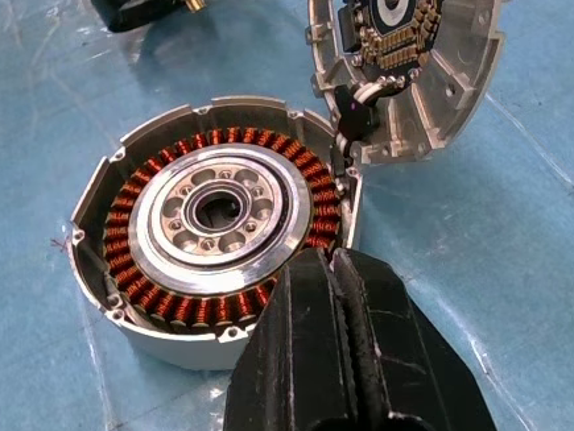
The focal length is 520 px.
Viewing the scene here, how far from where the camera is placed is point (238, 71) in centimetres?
24.1

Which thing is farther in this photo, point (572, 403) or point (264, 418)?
point (572, 403)

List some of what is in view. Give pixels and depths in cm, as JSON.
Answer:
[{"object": "housing", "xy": [203, 224], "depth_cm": 17.0}, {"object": "lid", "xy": [408, 11], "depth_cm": 13.6}]

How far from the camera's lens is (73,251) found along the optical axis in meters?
0.16

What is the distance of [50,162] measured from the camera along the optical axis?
220 millimetres

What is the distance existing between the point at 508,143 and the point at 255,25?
0.14m

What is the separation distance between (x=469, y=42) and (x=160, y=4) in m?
0.20

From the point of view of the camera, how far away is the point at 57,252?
0.19 meters

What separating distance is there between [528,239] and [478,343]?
42 mm

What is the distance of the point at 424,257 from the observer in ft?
0.58

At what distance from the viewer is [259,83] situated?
0.769 ft

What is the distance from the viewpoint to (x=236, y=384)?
0.222 ft

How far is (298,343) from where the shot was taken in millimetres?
68

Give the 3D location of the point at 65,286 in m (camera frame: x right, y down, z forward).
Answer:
(-0.080, 0.026, 0.185)

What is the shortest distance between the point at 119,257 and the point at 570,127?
0.558ft

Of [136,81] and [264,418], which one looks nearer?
[264,418]

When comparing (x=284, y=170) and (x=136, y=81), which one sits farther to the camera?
(x=136, y=81)

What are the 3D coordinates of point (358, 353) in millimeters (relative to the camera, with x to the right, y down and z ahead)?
(9, 19, 71)
